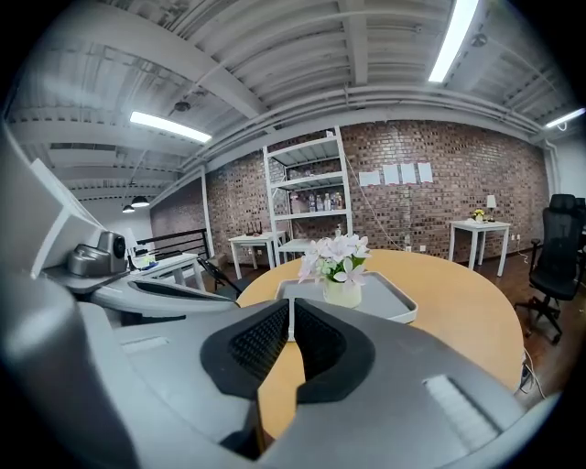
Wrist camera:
- Tell me the distance from the camera to the flower at 340,267. Answer in m. A rough figure will do.
- 0.3m
- Tell me the distance from the camera to the spot at pixel 397,236. Answer in m. A rough figure will do.
- 1.8m
- Tell me the distance from the camera to the spot at pixel 411,230. Answer in m. A rough figure will do.
- 1.7m
- Tell me the distance from the camera to the spot at pixel 358,132. Answer in m. A rough figure will do.
- 1.8m
- Tell me the distance from the camera to the spot at pixel 372,136. Answer in m. A rough figure will do.
- 1.7m
- Tell me the distance from the camera to the spot at pixel 267,240. Answer in m. A rough figure will do.
- 1.9m
- distance camera the spot at pixel 239,115
Answer in m. A rough figure will do.
- 2.0m
- I want to know how far the spot at pixel 267,119 is from the camera. Answer in m. A rough figure will do.
- 1.9m
